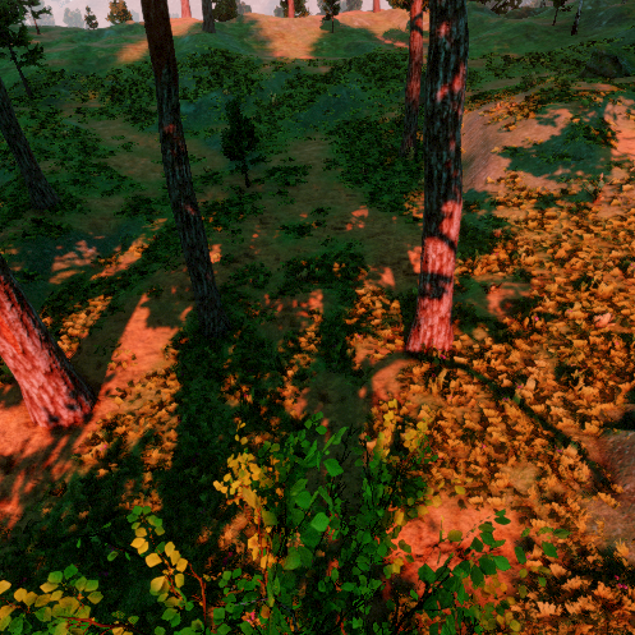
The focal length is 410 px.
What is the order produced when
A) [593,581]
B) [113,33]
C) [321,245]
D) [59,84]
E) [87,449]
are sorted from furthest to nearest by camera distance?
[113,33]
[59,84]
[321,245]
[87,449]
[593,581]

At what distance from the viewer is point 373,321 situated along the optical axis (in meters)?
11.6

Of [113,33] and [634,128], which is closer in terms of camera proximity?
[634,128]

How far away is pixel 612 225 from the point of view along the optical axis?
12330mm

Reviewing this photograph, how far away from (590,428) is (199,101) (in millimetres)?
27067

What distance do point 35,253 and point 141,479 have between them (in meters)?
9.96

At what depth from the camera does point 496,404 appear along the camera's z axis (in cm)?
838

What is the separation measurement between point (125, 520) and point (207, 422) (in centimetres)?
243

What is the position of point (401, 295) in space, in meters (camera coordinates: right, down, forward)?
(2.58, -0.62, 12.45)

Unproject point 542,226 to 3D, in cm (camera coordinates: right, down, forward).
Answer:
(734, -291, 1340)

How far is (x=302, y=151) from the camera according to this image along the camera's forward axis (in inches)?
925

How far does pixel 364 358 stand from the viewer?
10.4 meters

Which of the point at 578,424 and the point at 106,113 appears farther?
the point at 106,113

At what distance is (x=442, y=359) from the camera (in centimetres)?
965

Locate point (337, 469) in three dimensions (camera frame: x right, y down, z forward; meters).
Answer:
(0.09, 0.66, 1.73)

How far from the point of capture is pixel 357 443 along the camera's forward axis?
8212 mm

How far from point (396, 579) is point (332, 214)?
548 inches

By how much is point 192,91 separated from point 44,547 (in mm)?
27061

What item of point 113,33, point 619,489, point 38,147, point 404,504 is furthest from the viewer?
point 113,33

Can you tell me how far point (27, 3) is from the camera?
4729 cm

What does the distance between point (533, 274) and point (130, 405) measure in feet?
36.7

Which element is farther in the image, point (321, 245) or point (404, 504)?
point (321, 245)

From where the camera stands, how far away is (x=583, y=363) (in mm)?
8633
